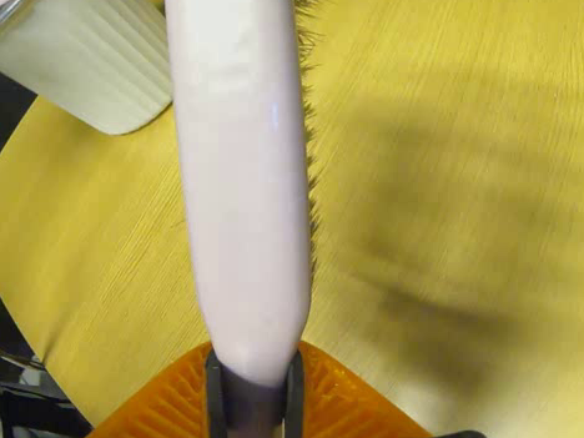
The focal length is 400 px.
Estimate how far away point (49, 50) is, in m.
0.41
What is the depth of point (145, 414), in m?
0.09
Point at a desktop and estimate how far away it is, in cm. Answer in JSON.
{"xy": [539, 222], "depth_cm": 23.9}
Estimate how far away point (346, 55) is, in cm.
40.2
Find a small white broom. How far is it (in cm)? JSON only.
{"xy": [238, 161], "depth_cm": 10.0}
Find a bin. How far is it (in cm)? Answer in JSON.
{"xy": [75, 36], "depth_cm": 41.0}
